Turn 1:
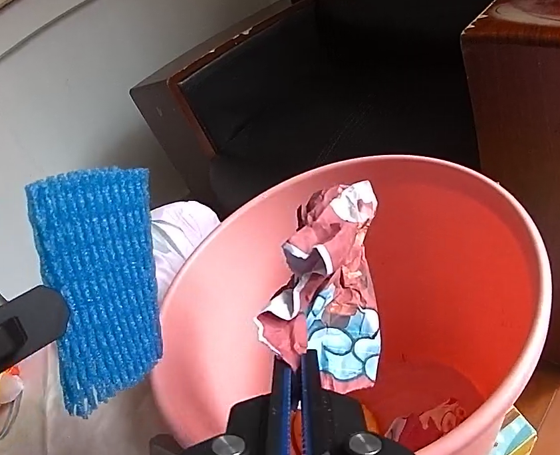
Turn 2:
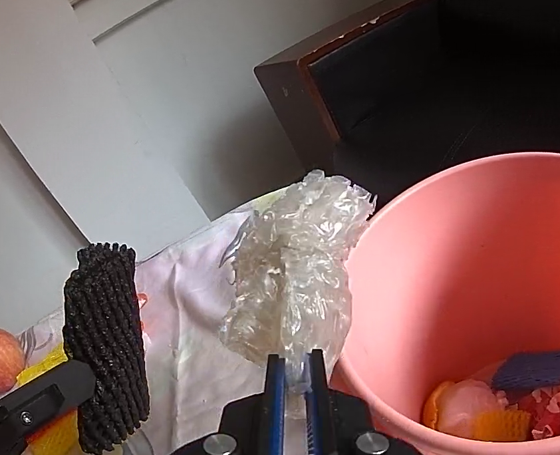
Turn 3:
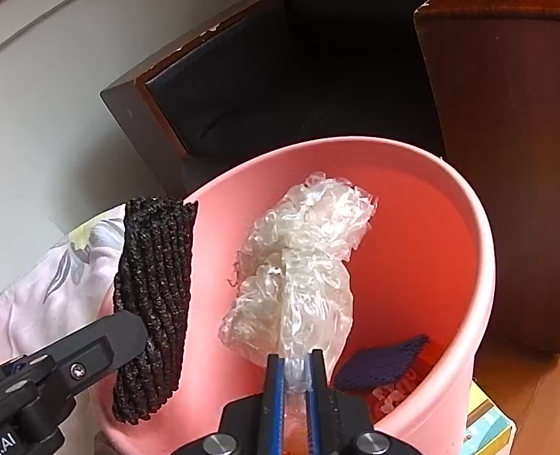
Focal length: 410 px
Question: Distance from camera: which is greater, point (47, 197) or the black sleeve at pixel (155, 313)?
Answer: point (47, 197)

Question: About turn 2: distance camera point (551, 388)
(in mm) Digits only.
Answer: 282

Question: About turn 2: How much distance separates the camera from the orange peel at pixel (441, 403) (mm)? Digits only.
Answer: 319

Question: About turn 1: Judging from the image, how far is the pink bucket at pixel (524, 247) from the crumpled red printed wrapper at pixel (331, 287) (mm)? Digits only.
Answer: 117

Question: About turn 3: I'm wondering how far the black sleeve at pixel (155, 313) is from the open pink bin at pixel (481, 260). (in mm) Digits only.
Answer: 135

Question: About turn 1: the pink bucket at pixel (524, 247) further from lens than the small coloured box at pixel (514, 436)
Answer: no

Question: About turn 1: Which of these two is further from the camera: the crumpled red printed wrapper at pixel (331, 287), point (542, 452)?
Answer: point (542, 452)

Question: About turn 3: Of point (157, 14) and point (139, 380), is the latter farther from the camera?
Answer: no

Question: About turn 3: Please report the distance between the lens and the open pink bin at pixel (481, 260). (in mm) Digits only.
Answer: 147

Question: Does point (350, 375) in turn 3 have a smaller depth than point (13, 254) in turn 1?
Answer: yes

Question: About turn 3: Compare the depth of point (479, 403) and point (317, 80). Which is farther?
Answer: point (317, 80)

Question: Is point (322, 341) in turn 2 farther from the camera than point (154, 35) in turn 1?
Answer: no

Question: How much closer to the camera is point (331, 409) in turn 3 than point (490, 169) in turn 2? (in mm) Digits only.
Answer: 189

